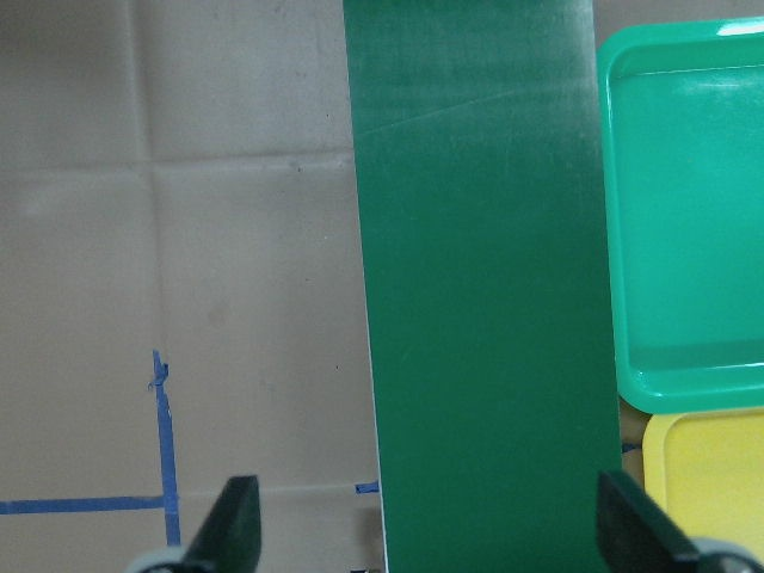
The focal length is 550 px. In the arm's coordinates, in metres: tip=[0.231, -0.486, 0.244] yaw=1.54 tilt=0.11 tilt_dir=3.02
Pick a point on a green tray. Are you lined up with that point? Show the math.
Green tray: at (681, 84)
Spot straight below the gripper: (403, 388)
Gap right in the picture ≈ 0.207 m
Gap up in the picture ≈ 0.206 m
Picture right, in the arm's axes = (cos(yaw), sin(yaw)) = (cos(1.54), sin(1.54)) = (0.031, 1.000)
Picture up, in the arm's axes = (-sin(yaw), cos(yaw)) = (-1.000, 0.031)
Move = gap right * picture right + gap up * picture up = 0.207 * (0.031, 1.000) + 0.206 * (-1.000, 0.031) = (-0.200, 0.213) m
Target = tip + move = (0.231, -0.486) + (-0.200, 0.213) = (0.031, -0.273) m
Length of the move = sqrt((-0.200)^2 + 0.213^2) = 0.292 m
Lined up (within 0.02 m)? 0.292 >= 0.02, so no
